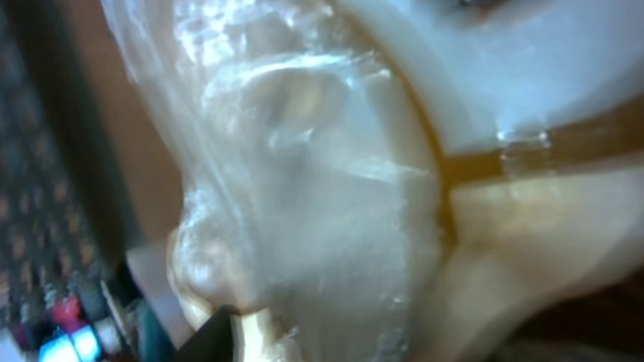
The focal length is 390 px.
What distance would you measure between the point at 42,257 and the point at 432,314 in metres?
0.39

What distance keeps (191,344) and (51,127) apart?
13.42 inches

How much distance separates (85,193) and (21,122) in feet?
0.26

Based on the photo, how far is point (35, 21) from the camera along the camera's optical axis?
0.32 meters

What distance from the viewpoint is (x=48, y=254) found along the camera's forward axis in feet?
1.16

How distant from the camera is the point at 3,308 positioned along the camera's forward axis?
33.8 cm

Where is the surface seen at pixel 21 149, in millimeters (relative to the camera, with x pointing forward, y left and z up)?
(323, 246, 26)

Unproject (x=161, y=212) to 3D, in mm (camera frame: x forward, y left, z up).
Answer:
(274, 112, -22)

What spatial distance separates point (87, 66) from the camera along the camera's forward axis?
306 millimetres

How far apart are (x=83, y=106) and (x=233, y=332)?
13.31 inches

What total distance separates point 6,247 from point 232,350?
344 mm

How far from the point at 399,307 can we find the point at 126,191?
1.046 feet

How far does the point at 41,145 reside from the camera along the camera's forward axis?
33.2cm

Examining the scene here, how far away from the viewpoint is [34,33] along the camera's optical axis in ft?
1.04

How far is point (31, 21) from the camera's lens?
1.030ft

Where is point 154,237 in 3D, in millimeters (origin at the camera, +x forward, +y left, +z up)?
(319, 135, -46)

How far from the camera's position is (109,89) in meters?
0.27

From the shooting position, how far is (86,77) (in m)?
0.33
